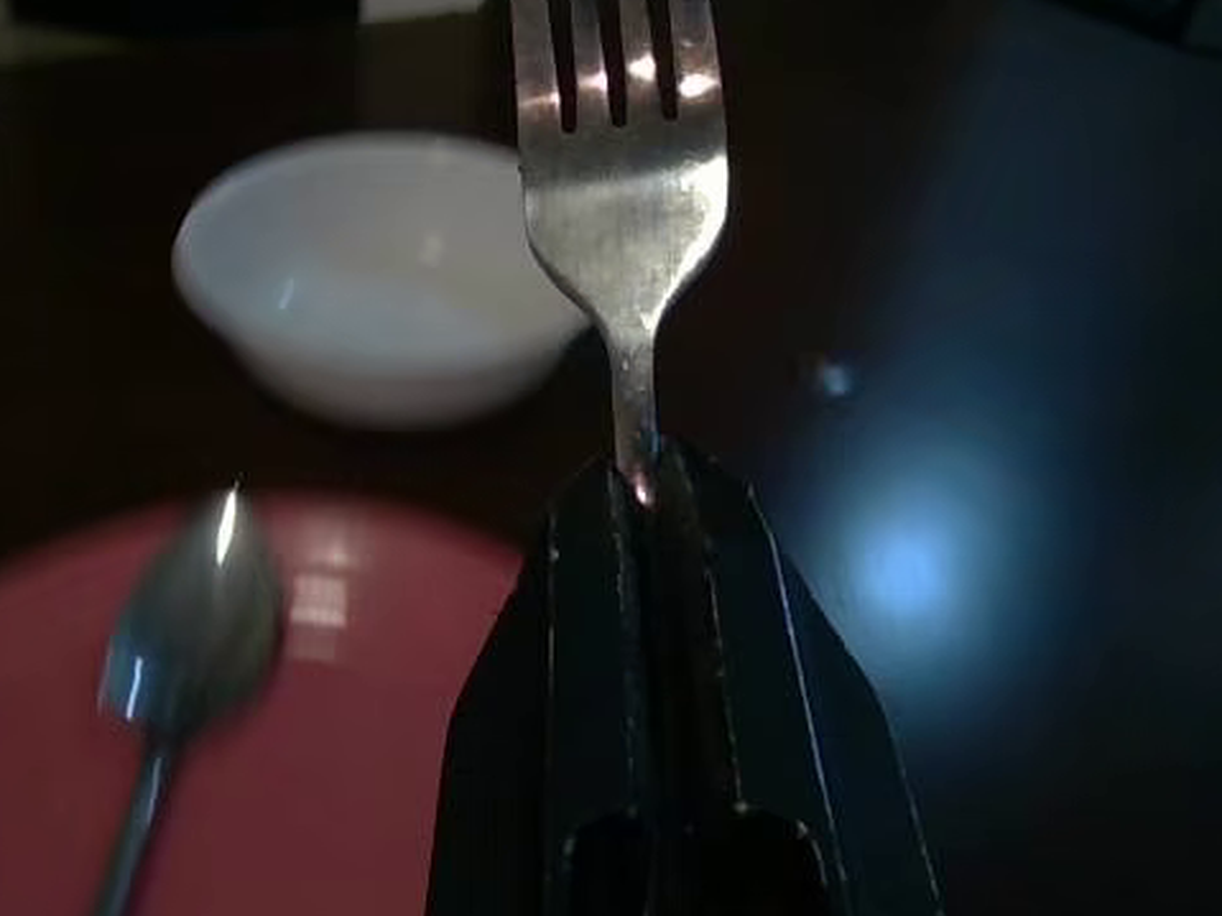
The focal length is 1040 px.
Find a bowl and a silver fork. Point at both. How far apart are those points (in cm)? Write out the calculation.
Bowl: at (360, 266), depth ≈ 38.4 cm
Silver fork: at (626, 197), depth ≈ 12.0 cm
Gap in the image plane ≈ 7.8 cm
Depth gap = 38.4 - 12.0 = 26.4 cm
Total distance = √(gap in the image plane² + depth gap²) = √(7.8² + 26.4²) = 27.5 cm
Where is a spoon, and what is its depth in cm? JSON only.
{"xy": [195, 636], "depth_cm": 23.2}
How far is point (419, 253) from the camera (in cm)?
38.9
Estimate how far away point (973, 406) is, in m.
0.36
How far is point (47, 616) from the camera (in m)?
0.24
